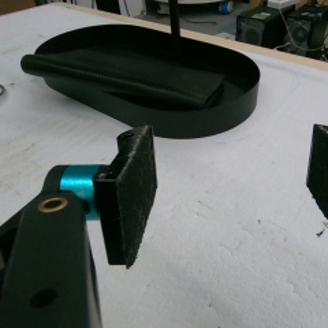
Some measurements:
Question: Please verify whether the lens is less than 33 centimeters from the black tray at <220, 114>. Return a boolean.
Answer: True

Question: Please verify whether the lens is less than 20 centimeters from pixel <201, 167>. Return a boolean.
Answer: False

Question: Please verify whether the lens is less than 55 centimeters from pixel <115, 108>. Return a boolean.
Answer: True

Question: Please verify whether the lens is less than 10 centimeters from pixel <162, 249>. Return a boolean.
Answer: False

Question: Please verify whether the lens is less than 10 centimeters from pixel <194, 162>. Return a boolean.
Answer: False

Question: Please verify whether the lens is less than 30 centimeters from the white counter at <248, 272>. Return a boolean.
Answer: True

